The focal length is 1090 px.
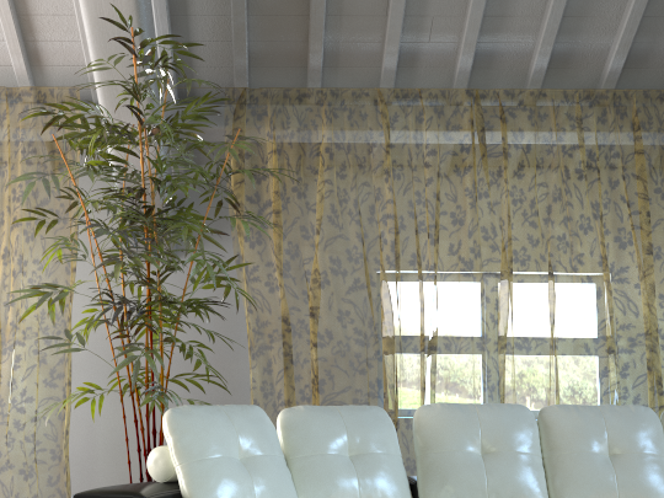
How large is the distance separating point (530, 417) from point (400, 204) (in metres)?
7.99

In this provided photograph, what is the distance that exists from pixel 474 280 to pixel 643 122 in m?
2.43

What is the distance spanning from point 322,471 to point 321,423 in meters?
0.19

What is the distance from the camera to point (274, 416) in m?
12.1

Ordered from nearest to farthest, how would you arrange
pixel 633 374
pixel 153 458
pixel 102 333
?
pixel 153 458
pixel 102 333
pixel 633 374

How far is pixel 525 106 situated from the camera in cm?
1203

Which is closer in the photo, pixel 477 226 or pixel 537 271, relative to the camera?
pixel 477 226

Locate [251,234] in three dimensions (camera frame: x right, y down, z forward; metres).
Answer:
(-0.94, -0.17, 12.71)

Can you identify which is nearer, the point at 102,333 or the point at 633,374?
the point at 102,333

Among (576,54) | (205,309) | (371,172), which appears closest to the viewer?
(205,309)

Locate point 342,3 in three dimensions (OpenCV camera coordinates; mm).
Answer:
(56, -1340, 5928)

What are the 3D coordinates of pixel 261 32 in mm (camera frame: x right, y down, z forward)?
(-398, -1218, 6094)

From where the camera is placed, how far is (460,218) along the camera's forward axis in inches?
475

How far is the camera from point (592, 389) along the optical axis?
1143cm

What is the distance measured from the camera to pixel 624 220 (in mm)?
11723

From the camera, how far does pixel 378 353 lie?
11533mm

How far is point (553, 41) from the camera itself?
614 centimetres

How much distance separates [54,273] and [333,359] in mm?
3814

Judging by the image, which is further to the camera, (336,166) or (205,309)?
(336,166)

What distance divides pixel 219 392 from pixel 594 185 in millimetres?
6390

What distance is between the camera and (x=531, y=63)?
20.8 feet

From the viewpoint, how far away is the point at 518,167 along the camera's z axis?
11.9 m

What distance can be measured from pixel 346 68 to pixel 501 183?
5.27 meters
